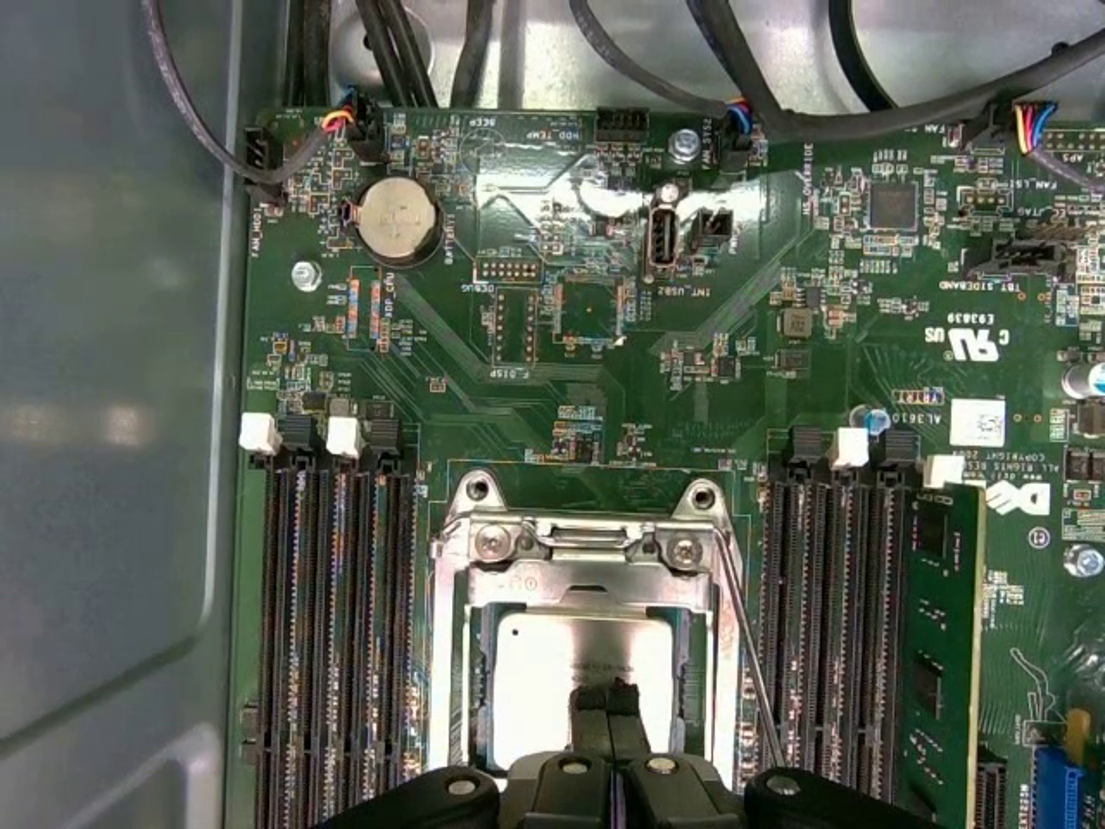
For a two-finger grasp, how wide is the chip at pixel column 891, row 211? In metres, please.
0.011 meters.

